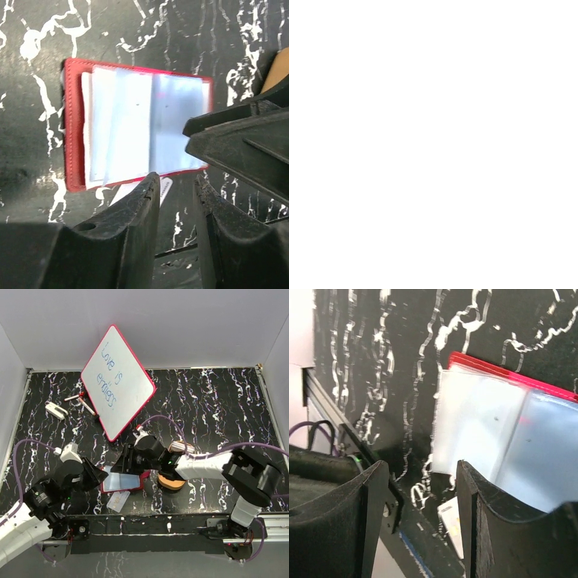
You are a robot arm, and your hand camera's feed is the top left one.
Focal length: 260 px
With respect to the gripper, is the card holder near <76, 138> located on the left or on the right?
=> left
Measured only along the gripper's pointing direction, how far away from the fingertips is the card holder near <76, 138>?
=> around 2.1 in
